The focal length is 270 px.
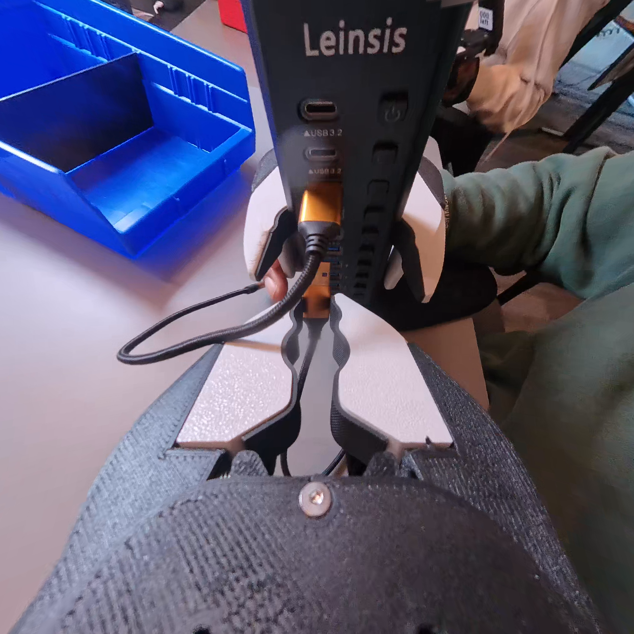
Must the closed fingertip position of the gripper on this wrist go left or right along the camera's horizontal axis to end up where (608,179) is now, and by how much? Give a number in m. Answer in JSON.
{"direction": "right", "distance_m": 0.283}

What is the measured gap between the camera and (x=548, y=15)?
25.58 inches

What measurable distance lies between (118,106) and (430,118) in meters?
0.395

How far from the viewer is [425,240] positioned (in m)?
0.121

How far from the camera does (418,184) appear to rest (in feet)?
0.486

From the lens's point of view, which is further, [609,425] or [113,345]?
[113,345]

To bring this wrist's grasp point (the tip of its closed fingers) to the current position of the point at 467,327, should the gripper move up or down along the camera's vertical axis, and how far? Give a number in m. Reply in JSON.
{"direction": "down", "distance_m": 0.021}

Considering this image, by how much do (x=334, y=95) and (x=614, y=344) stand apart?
0.837 feet

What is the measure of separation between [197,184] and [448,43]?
266 mm

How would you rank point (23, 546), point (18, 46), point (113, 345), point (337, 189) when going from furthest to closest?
point (18, 46) > point (113, 345) > point (23, 546) > point (337, 189)

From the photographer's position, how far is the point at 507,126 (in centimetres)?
79.2

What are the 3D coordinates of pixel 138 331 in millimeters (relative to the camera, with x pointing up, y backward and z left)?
(-13, -233, 157)

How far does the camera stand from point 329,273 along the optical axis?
0.137 meters

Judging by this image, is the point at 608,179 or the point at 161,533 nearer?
the point at 161,533

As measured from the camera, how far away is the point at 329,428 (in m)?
0.226

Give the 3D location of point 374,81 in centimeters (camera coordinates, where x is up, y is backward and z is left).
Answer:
(5.9, -6.7, -1.5)

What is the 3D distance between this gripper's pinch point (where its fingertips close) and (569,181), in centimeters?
33.2

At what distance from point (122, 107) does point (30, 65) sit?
134mm

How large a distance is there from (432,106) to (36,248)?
0.345 m

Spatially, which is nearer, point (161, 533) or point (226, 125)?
point (161, 533)

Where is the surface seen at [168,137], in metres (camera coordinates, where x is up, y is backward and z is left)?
(0.238, -0.353, 0.196)

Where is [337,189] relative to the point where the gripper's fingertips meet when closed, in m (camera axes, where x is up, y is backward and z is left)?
(0.038, 0.046, -0.008)

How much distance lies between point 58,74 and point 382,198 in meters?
0.512

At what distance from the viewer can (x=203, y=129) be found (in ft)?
1.083

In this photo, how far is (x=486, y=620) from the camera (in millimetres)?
37

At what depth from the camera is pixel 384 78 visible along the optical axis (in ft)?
0.217

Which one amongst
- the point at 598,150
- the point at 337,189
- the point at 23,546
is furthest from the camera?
the point at 598,150
